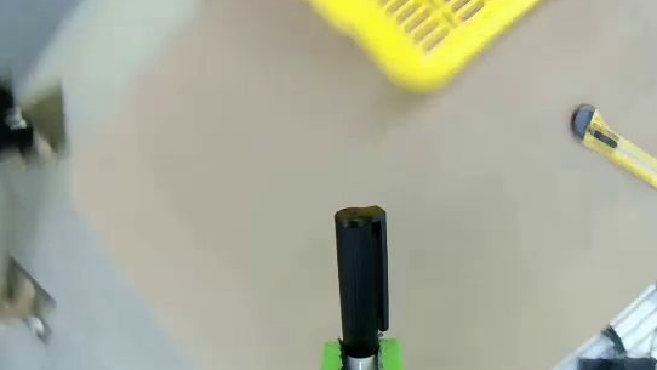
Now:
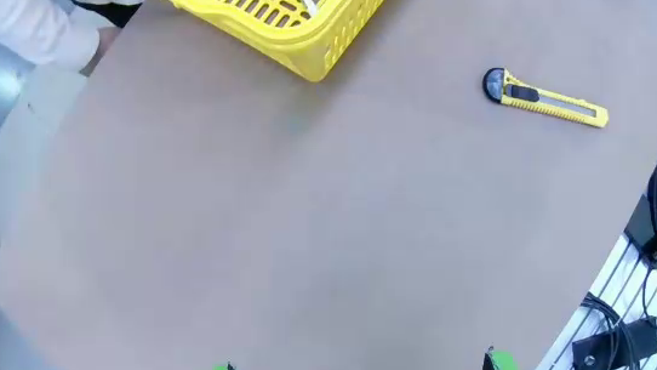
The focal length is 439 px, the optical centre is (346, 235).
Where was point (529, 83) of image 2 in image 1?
[613, 128]
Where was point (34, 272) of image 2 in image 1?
[115, 179]
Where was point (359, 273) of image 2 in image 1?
[414, 257]
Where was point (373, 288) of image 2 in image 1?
[423, 272]
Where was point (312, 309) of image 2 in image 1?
hidden
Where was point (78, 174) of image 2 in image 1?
[175, 100]
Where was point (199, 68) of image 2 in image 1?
[312, 30]
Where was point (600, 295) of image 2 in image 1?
[615, 326]
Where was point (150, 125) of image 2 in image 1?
[255, 73]
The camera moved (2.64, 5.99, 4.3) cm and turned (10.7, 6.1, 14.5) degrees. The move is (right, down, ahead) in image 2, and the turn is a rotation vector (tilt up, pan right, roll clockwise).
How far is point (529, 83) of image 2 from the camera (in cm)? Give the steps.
Match in image 1: (613, 128)
Lens distortion: too large to triangulate
Estimated depth ≈ 41.2 cm
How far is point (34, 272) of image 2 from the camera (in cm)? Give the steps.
Match in image 1: (115, 179)
Lens distortion: too large to triangulate
Estimated depth ≈ 43.7 cm
